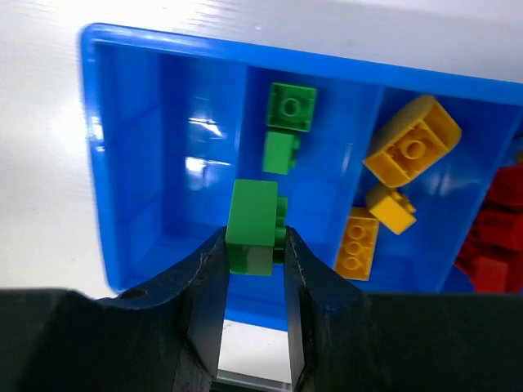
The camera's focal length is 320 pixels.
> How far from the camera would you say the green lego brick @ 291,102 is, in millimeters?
236 millimeters.
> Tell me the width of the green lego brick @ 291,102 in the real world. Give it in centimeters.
Maybe 3.3 centimeters.
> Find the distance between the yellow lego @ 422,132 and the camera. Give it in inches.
The depth is 8.4 inches.
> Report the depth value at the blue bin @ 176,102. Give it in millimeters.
Close to 268 millimeters.
